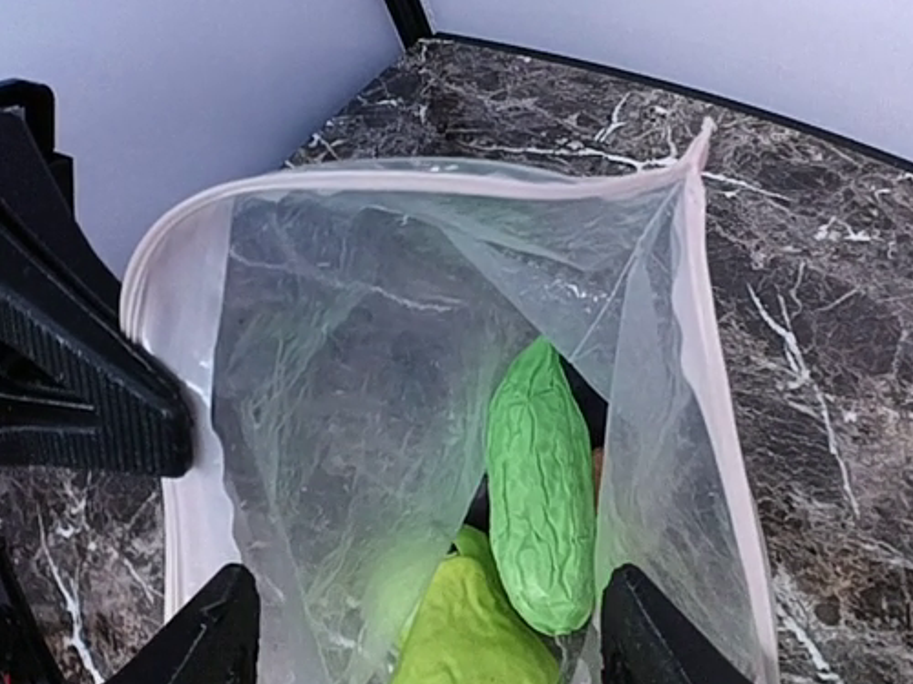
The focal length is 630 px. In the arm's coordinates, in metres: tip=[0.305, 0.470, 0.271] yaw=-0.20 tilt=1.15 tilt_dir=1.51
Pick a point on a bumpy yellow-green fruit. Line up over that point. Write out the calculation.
Bumpy yellow-green fruit: at (541, 482)
Spot straight below the gripper: (547, 657)
Error right in the picture ≈ 0.005 m
Error up in the picture ≈ 0.067 m
Picture right, in the arm's axes = (cos(yaw), sin(yaw)) = (cos(-0.20), sin(-0.20)) = (0.980, -0.199)
Picture up, in the arm's axes = (-sin(yaw), cos(yaw)) = (0.199, 0.980)
Move = error right × picture right + error up × picture up = 0.005 × (0.980, -0.199) + 0.067 × (0.199, 0.980) = (0.018, 0.065) m
New position = tip + move = (0.305, 0.470) + (0.018, 0.065) = (0.323, 0.535) m
Length of the move = √(0.018² + 0.065²) = 0.067 m
Already lined up (within 0.02 m)? 0.067 ≥ 0.02, so no
